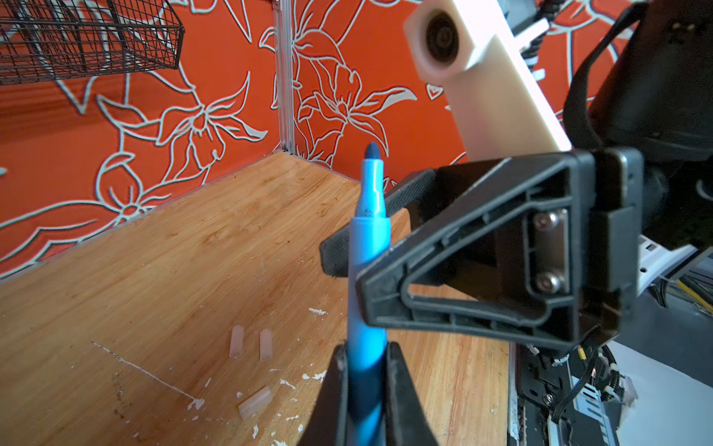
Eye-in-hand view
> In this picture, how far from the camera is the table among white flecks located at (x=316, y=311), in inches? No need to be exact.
16 inches
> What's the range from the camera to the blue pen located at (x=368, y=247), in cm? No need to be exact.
8 centimetres
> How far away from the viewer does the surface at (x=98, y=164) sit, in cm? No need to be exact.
45 centimetres
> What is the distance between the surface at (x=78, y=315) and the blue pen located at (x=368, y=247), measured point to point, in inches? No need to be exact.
20 inches
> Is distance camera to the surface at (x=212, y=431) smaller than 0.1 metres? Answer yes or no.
no
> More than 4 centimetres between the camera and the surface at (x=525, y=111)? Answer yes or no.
yes
